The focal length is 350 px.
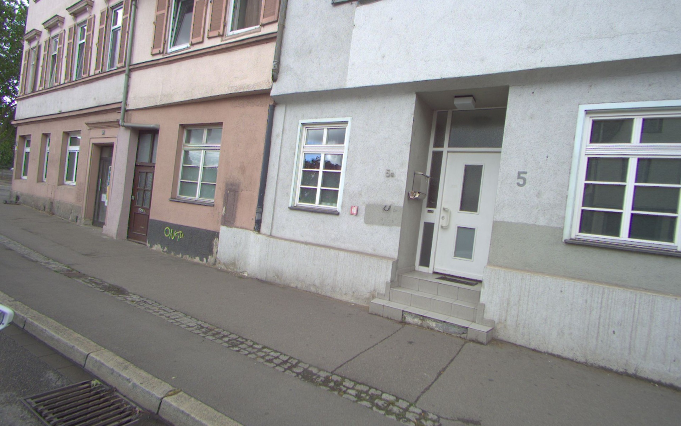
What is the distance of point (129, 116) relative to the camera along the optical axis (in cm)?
978

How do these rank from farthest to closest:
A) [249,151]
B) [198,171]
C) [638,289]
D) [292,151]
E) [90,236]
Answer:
1. [90,236]
2. [198,171]
3. [249,151]
4. [292,151]
5. [638,289]

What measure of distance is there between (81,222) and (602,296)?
13358 mm

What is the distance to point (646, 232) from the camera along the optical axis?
162 inches

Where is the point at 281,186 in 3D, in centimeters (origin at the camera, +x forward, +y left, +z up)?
(705, 121, 70)

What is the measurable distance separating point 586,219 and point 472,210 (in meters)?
2.81

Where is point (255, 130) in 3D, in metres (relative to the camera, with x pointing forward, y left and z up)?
(7.35, 1.81, 1.86)

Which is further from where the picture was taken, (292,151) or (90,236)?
(90,236)

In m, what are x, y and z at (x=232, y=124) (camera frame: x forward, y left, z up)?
(7.74, 2.43, 2.09)

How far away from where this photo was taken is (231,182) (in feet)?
25.1

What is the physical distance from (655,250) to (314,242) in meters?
4.83

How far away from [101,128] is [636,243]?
513 inches

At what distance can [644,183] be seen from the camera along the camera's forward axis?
414 cm

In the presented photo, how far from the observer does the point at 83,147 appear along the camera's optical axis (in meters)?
11.4

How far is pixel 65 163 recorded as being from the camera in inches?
499

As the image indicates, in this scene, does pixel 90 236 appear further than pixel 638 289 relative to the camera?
Yes

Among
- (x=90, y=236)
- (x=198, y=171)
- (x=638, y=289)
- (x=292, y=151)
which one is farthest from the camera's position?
(x=90, y=236)

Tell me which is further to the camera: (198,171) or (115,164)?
(115,164)

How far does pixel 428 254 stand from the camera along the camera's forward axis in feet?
24.0

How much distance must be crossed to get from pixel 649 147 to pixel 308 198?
5.12 m

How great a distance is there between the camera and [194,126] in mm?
8558

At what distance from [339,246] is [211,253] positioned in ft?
10.7

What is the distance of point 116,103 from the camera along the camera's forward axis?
10.1m
